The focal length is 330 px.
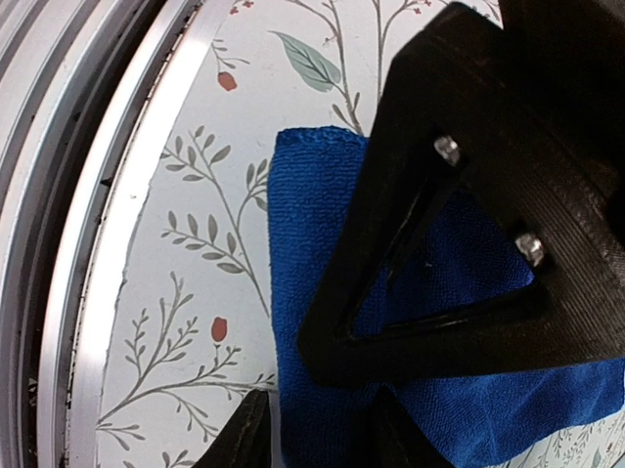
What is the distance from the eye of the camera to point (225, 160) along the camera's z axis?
109 millimetres

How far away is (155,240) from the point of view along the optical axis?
0.10 meters

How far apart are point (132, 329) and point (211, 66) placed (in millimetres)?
98

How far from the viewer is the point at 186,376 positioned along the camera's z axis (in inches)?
4.05

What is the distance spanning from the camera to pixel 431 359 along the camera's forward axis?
0.06 metres

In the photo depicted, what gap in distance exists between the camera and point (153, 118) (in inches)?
4.07

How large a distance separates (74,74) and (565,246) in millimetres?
154

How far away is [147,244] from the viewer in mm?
102

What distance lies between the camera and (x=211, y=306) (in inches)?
4.18

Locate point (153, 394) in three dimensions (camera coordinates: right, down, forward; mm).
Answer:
(-56, 57, 100)

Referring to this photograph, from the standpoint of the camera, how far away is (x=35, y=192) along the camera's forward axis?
9.5 cm

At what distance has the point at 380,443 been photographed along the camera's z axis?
0.06 m

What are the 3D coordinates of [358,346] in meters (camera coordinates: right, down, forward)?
(0.011, 0.026, 0.074)

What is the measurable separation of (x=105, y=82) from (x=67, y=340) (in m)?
0.11

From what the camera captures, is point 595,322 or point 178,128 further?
point 178,128

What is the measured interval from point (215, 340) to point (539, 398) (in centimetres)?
15.1

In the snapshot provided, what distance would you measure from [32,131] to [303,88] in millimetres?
107

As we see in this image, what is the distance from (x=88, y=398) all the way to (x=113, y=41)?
0.14 m

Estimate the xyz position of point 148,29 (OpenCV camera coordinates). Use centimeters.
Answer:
(-7.3, -9.0, 11.6)

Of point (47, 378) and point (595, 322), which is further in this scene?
point (47, 378)
